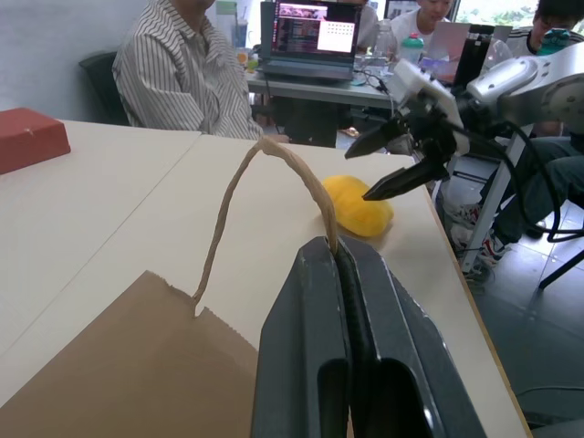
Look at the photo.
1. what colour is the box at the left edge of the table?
Dark red
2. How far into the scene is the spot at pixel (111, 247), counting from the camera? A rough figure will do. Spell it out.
four hundred thirty-two millimetres
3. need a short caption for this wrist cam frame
A gripper holds the handle of a brown paper bag on a table while another robot arm works nearby.
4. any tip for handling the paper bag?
Keep hold of the handle and pull gently so the paper doesn't tear.
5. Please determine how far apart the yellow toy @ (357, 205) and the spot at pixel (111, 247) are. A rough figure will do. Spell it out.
two hundred ninety-nine millimetres
